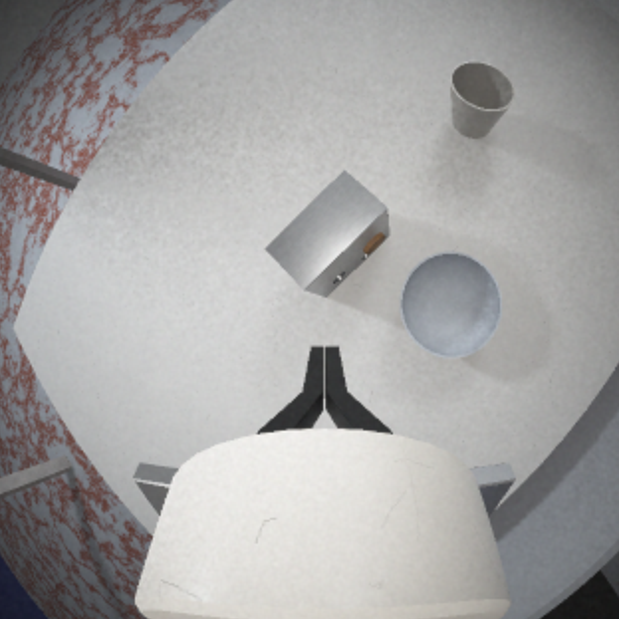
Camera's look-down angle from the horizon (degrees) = 76 deg
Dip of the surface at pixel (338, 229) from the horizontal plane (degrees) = 0 deg
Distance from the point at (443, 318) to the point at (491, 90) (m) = 0.329 meters
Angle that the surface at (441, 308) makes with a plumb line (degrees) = 90 deg
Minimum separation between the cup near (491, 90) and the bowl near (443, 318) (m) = 0.179 meters
